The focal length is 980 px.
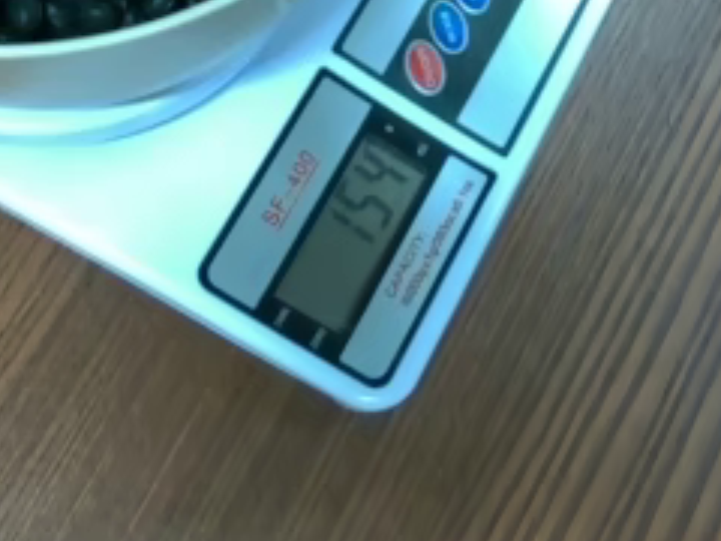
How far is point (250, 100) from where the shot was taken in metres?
0.254

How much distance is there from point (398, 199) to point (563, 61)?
0.065 meters

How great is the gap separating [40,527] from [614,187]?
186 millimetres

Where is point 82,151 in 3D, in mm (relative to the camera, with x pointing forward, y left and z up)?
(244, 71, 30)

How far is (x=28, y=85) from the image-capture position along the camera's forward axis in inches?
7.33

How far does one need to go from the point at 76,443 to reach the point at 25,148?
7.7 centimetres

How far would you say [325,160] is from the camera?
0.256 metres

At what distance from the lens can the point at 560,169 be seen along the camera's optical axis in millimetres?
290

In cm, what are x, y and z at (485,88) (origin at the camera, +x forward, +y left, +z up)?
(27.2, -3.4, 5.0)

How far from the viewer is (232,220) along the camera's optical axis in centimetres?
24.7

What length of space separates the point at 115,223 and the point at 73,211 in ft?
0.037

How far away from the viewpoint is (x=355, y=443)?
0.860 feet

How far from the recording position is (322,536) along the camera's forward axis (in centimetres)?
25.5

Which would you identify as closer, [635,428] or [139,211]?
[139,211]

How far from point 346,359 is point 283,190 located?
46 mm

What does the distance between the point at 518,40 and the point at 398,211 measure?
0.063 metres

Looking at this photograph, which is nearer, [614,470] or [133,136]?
[133,136]

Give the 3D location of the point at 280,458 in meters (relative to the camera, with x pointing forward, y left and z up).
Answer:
(0.258, 0.022, -0.049)

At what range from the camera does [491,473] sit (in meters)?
0.266

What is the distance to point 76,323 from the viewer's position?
25.8 cm
